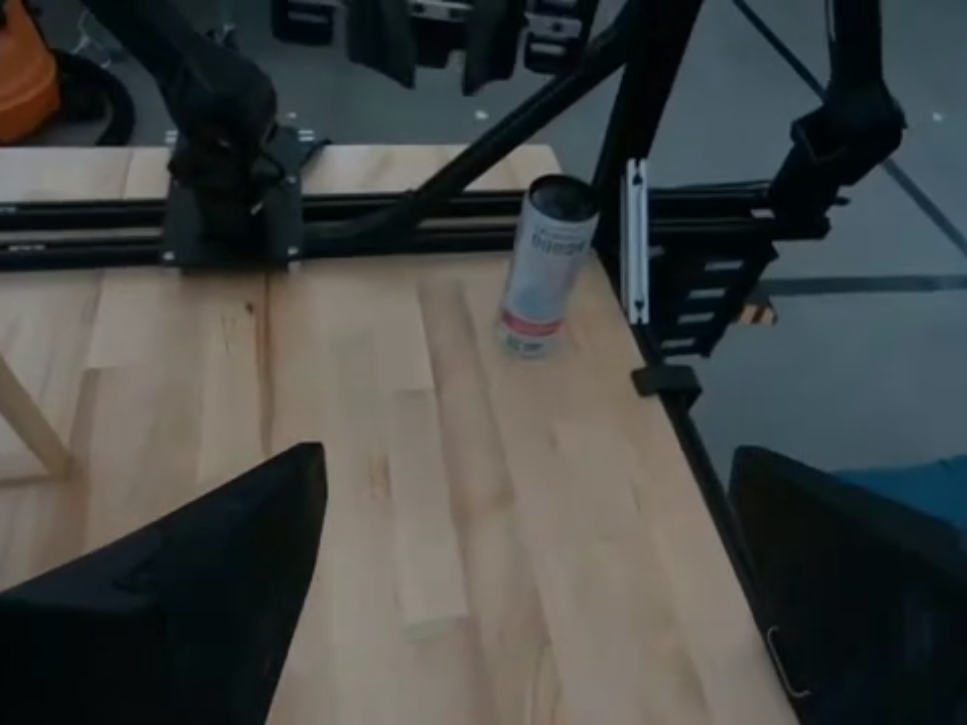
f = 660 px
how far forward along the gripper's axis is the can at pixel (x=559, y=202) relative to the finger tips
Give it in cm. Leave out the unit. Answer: 40.0
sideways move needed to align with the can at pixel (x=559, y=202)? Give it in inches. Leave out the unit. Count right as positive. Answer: 1.7
